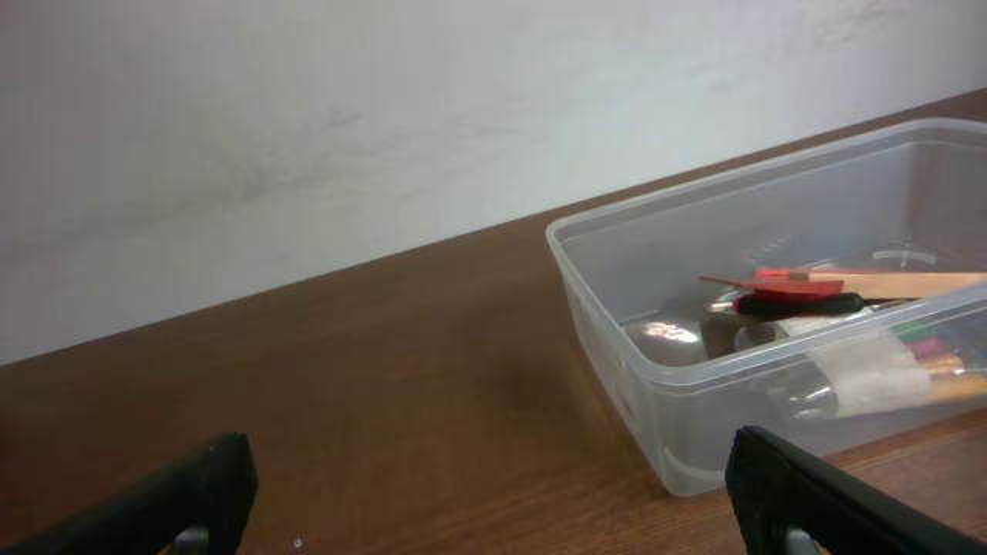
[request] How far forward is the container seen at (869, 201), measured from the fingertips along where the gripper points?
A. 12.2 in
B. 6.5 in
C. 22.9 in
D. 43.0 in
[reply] A.
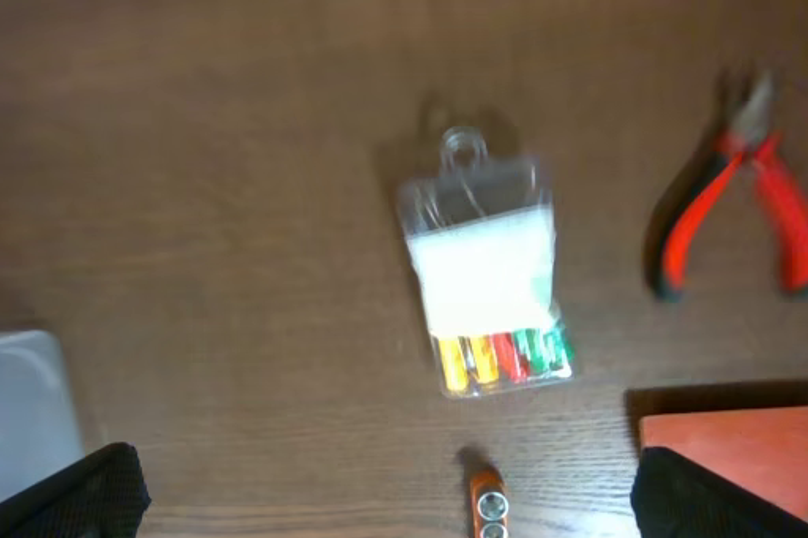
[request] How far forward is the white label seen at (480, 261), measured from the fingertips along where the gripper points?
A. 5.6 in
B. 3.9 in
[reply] A.
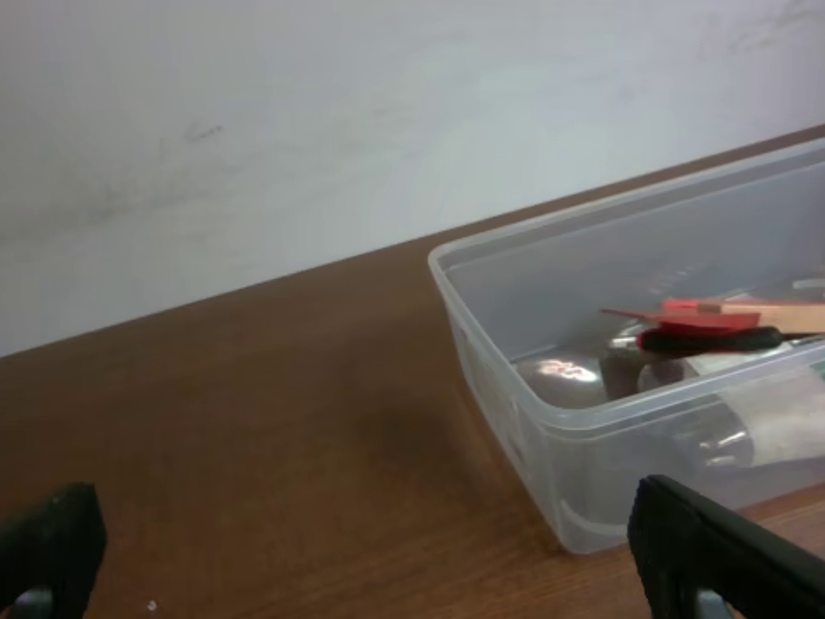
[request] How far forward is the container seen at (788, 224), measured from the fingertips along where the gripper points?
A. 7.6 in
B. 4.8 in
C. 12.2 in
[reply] C.
